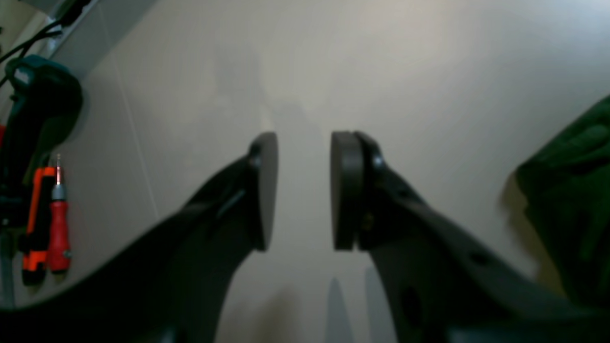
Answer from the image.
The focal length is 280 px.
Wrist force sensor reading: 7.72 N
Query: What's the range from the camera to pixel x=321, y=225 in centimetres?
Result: 19.6
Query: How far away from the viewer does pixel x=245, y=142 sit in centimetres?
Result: 23.9
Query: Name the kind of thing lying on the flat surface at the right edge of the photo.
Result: A piece of fabric
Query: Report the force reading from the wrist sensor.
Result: The wrist force sensor reads 7.72 N.
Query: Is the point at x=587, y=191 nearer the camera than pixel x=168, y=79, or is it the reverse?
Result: point at x=587, y=191
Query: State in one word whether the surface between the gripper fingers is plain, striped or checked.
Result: Plain
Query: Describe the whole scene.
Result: Two black gripper fingers reach in from the bottom over a mostly bare, greyish surface. A dark green cloth lies at the right edge, partly out of view. On the left are a dark object with a cable and some slim red, orange and black items that look like hand tools.
